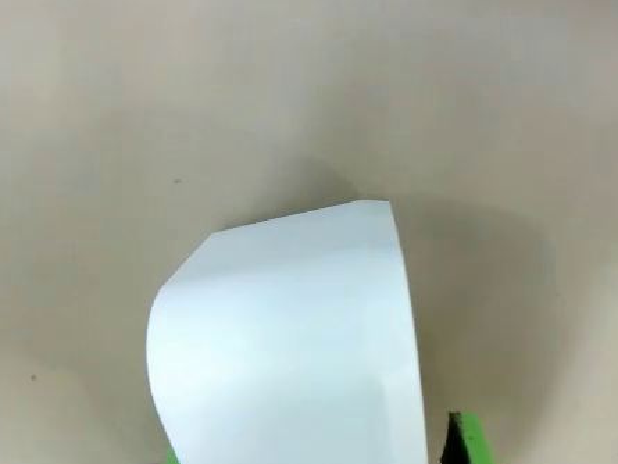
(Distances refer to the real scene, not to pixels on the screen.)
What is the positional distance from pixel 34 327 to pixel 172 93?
0.337 feet

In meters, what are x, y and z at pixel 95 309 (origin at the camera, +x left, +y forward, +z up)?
(0.073, 0.161, -0.025)

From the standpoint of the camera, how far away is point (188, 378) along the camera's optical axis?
85mm

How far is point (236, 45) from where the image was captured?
0.131m

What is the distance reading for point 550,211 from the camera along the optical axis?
0.437ft

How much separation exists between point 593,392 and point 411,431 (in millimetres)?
106

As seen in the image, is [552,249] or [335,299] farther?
[552,249]

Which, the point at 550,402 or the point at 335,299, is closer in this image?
the point at 335,299

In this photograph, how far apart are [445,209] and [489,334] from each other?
0.137 ft

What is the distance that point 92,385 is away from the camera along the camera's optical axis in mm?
172

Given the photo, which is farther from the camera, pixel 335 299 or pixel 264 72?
pixel 264 72

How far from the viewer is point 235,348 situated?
83 mm

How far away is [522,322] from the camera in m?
0.143

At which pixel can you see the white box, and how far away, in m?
[285, 388], 0.080 m

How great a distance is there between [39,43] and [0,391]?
0.143 m

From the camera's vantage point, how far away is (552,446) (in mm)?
155

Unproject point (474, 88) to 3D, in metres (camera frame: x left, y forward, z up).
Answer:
(-0.044, 0.127, 0.039)

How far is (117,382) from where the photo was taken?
169mm
